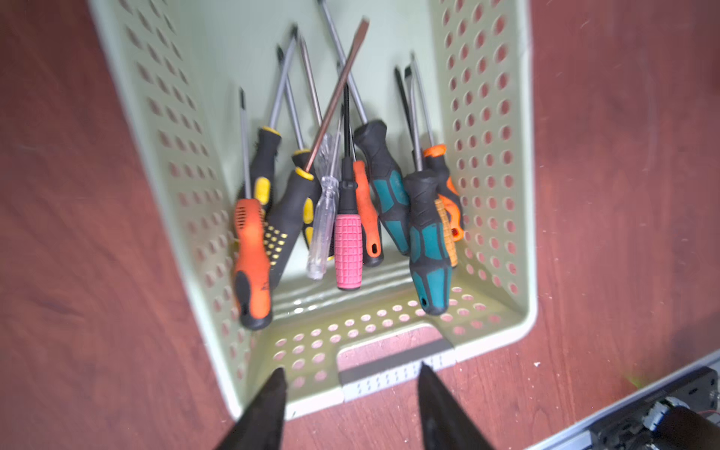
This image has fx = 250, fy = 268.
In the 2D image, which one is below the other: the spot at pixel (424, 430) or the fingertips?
The spot at pixel (424, 430).
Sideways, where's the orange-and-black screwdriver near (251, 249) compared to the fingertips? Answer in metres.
Left 0.072 m.
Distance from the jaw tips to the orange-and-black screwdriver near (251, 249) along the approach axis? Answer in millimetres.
88 mm.
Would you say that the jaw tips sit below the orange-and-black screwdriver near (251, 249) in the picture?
Yes.
